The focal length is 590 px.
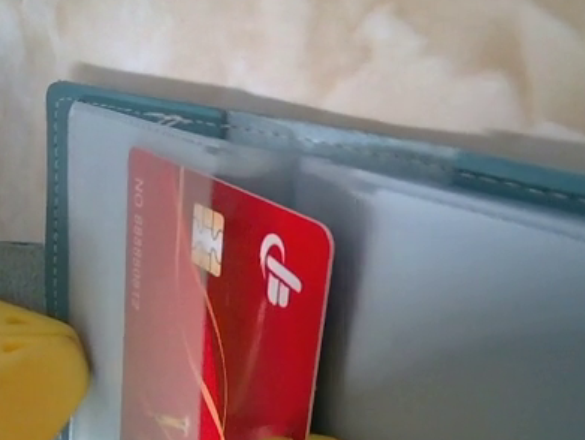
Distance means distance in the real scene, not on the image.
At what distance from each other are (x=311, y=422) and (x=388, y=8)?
0.063 metres

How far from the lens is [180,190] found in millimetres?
102

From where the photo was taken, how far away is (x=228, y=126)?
108 mm

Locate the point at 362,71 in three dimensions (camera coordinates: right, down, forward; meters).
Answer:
(0.011, -0.022, 0.090)

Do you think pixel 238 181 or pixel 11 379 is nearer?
pixel 238 181

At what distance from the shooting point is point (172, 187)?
103 millimetres

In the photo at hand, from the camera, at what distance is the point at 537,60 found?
0.241 feet

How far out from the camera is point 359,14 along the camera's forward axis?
89 mm

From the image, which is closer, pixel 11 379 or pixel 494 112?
pixel 494 112

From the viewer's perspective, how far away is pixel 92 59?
13.5cm

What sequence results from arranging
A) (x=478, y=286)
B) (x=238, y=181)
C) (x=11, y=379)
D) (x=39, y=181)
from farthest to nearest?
1. (x=39, y=181)
2. (x=11, y=379)
3. (x=238, y=181)
4. (x=478, y=286)

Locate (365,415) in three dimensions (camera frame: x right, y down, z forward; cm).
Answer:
(1.1, 2.8, 8.3)

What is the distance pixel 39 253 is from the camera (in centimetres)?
15.0

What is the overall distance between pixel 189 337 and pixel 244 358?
1.5cm

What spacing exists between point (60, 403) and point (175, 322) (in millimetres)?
43

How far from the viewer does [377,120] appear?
89 millimetres

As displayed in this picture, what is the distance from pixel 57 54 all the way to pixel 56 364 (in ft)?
0.243

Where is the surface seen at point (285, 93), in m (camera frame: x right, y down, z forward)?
(-0.001, -0.021, 0.100)

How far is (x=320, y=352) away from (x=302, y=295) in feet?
0.035

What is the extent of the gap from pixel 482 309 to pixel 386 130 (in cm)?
3.1

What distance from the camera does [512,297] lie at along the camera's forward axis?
0.226 ft

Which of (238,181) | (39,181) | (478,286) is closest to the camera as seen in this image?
(478,286)

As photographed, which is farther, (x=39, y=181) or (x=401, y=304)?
(x=39, y=181)
